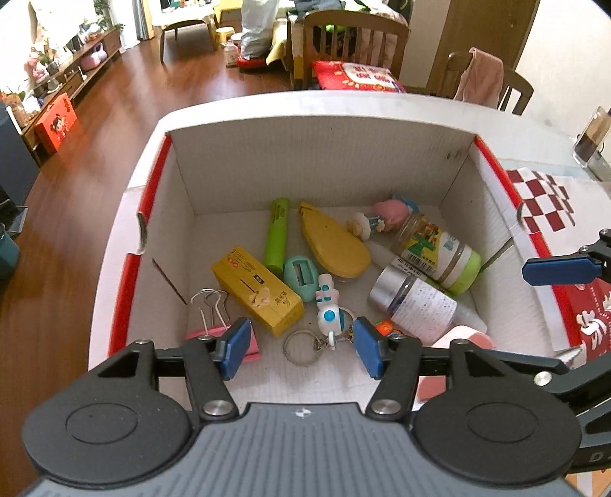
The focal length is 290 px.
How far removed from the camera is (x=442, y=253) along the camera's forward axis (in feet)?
0.729

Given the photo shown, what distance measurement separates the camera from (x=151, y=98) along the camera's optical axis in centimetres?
181.4

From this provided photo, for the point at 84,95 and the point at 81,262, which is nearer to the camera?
the point at 81,262

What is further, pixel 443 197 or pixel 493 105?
pixel 493 105

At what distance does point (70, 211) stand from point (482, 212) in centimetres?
177.3

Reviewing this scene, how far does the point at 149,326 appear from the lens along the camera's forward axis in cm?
14.8

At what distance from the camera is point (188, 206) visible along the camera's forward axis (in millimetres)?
249

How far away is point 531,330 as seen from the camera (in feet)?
0.530

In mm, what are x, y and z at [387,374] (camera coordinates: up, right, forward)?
(-35, 25, 76)

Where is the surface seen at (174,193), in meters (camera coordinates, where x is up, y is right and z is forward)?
(0.050, -0.102, 0.210)

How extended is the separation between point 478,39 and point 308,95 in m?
2.263

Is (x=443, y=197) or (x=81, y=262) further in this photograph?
(x=81, y=262)

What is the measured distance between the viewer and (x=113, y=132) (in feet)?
5.180

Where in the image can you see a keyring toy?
(328,314)

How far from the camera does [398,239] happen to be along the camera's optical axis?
243 mm

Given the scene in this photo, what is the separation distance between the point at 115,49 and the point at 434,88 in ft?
12.362

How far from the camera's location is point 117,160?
141.3cm

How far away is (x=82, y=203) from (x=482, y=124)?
5.794ft
